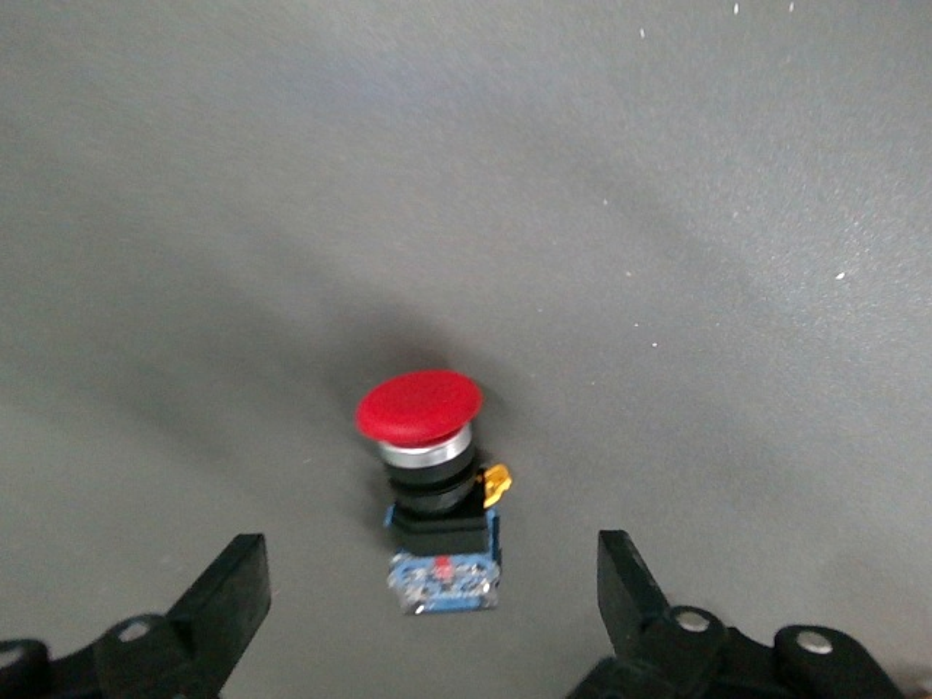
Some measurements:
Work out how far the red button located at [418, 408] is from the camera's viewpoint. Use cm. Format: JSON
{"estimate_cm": 16.9}
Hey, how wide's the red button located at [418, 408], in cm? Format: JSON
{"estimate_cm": 3.9}
